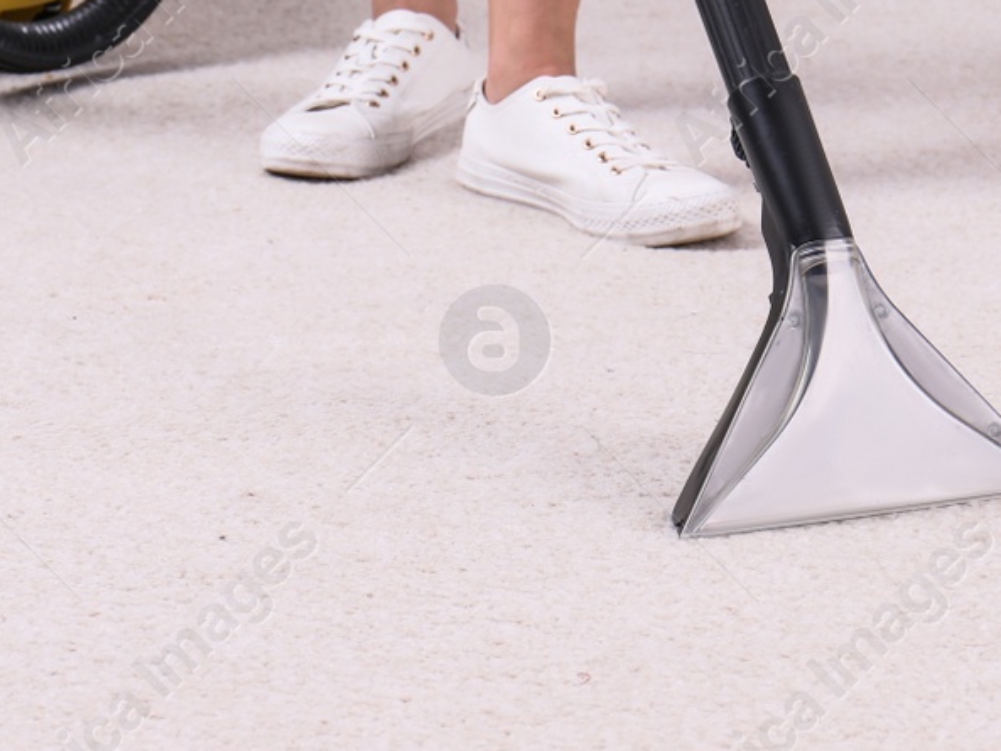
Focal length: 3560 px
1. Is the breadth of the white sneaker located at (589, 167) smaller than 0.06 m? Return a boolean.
false
